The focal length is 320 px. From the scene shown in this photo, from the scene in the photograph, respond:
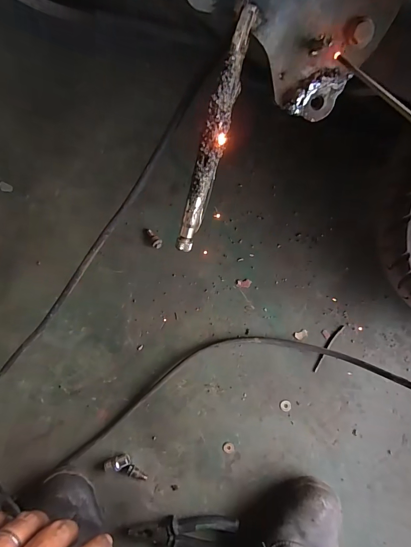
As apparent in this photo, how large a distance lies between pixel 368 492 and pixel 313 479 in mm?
110

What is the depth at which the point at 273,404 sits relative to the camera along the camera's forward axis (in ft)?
1.752

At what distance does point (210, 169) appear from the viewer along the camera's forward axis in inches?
12.65

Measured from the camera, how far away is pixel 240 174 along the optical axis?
57.6 centimetres

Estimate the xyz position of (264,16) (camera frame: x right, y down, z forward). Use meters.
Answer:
(0.049, -0.214, 0.283)

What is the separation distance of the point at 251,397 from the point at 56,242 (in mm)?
436

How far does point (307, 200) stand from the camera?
0.574m

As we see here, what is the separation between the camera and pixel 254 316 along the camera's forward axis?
0.550 meters

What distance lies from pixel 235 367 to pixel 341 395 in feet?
0.608

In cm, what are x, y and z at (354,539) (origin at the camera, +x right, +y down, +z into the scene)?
(24.4, 43.7, 50.5)

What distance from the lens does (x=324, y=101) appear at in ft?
1.077

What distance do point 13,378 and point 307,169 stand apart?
626 mm

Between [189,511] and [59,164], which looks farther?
[59,164]

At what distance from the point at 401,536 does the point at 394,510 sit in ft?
0.136

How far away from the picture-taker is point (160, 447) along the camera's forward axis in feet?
1.732

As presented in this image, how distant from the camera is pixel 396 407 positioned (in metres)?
0.528

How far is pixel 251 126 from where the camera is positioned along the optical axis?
573 mm

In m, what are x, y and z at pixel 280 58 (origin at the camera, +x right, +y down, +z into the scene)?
(0.068, -0.195, 0.307)

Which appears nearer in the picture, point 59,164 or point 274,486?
point 274,486

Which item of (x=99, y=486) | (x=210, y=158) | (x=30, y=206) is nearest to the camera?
(x=210, y=158)

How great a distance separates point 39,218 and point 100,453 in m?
0.419

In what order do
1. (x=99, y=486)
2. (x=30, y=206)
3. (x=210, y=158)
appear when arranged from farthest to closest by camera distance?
(x=30, y=206), (x=99, y=486), (x=210, y=158)
